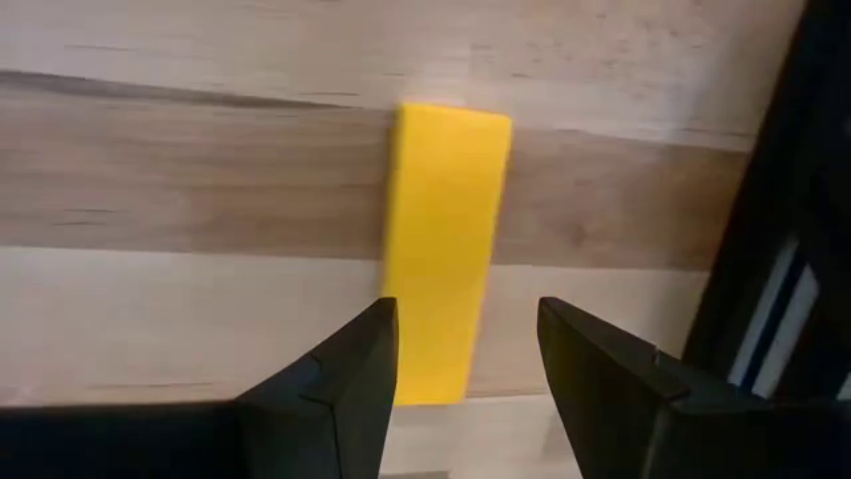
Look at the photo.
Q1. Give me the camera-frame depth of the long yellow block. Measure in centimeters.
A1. That's 12.6 cm.

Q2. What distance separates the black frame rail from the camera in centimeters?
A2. About 14.2 cm from the camera.

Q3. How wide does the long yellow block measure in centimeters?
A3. 3.3 cm

